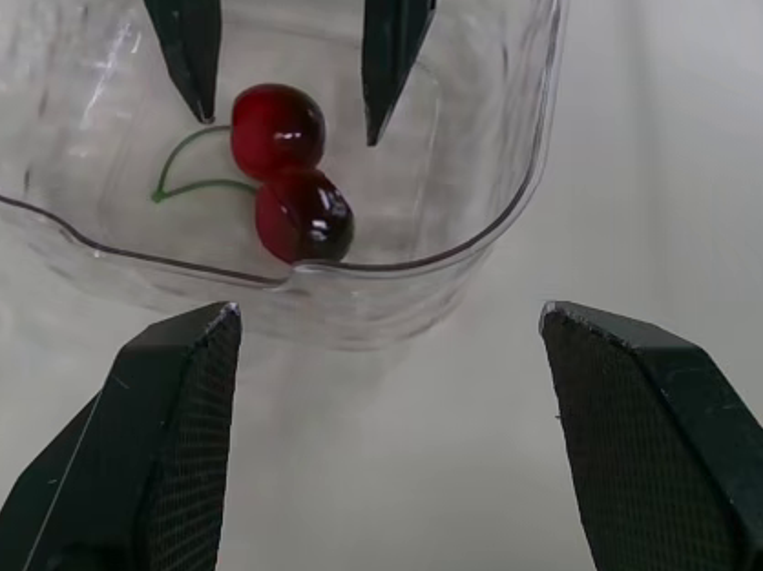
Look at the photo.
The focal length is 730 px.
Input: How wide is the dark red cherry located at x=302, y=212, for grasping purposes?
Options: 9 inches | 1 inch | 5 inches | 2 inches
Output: 1 inch
